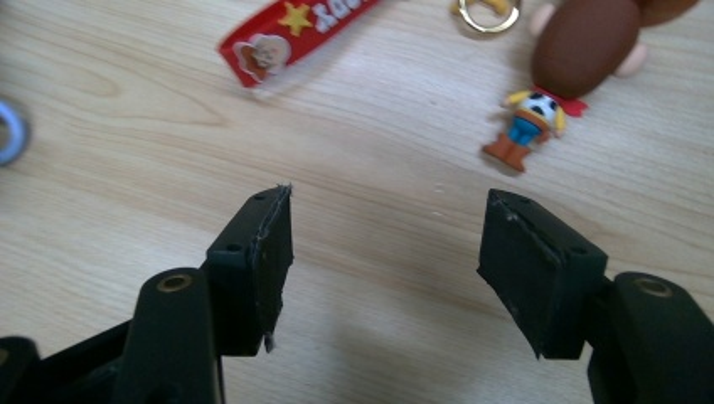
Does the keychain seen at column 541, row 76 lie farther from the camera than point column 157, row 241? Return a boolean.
false
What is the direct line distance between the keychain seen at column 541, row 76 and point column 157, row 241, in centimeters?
14.9 centimeters
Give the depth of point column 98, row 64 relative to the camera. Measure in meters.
0.150 meters
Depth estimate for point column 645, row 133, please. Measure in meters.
0.126 meters
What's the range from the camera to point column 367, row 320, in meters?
0.130 meters
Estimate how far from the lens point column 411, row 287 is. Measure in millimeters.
129 millimeters
